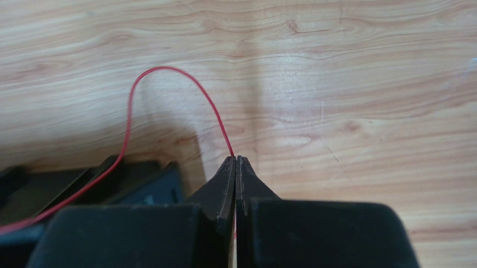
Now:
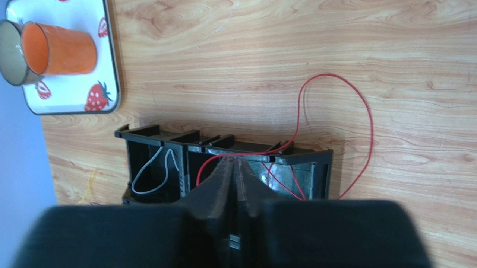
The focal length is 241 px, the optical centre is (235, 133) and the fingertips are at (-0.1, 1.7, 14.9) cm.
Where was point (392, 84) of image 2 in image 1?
[241, 33]
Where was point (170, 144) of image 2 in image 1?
out of view
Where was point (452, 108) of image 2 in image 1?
[326, 60]
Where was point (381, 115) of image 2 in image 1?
[238, 88]
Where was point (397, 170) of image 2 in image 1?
[275, 160]
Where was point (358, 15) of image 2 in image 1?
out of view
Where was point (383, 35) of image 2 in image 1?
out of view
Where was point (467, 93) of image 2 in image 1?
[342, 34]
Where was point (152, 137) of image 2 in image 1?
out of view
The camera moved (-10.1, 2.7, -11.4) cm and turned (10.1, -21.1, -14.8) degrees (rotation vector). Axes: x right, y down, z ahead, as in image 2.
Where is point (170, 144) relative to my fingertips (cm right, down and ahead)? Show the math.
Match in image 1: out of view, so can't triangulate
Depth: about 31.2 cm
Right of the camera = (x - centre x) * depth / focal length = (170 - 235) * 31.2 / 241 = -8.4 cm
Down from the camera = (y - centre y) * depth / focal length = (144 - 133) * 31.2 / 241 = 1.4 cm
From the fingertips = (right, down, depth) - fingertips = (-8.4, 1.4, 31.2) - (-0.1, 1.7, 14.9) = (-8.3, -0.3, 16.3) cm
Would the fingertips close on that exact spot? no
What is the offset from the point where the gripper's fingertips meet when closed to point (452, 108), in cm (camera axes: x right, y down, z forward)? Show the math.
Match in image 1: (326, 60)
Lens distortion: small
Without the rotation = (326, 60) rotated by (-10.1, 21.1, 14.8) degrees = (459, 136)
Shift in y = 136 - 108 = 28 px
Pixels from centre = 136 - 133 = 3 px
Depth = (focal length * move down - pixels from centre * move ahead) / shift = (241 * 2.7 - 3 * (-11.4)) / 28 = (650.7 - (-34.2)) / 28 = 684.9 / 28 = 24.5 cm
Right of the camera: about 22.3 cm
Down from the camera: about -2.5 cm
From the fingertips = (right, down, depth) - fingertips = (22.3, -2.5, 24.5) - (-0.1, 1.7, 14.9) = (22.4, -4.2, 9.6) cm
Would the fingertips close on that exact spot? no
